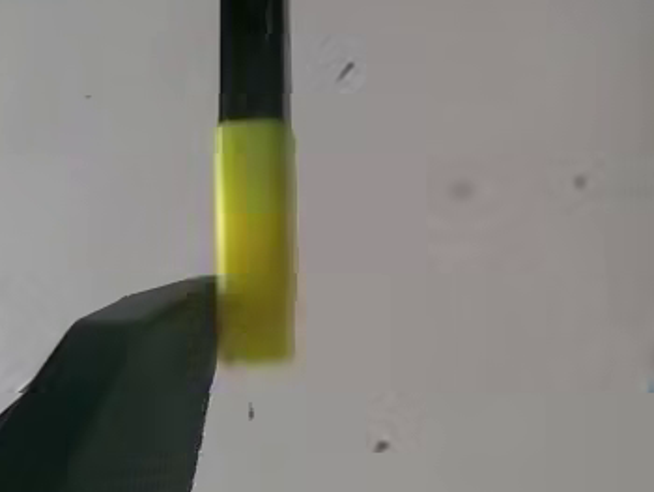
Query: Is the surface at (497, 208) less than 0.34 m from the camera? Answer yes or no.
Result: yes
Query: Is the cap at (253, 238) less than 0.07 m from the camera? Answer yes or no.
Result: no
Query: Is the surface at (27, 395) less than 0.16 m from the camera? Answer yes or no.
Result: yes
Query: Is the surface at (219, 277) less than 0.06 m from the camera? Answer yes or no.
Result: no
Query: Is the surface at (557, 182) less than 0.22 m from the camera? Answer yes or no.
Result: yes
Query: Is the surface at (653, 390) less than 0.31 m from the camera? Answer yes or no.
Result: yes
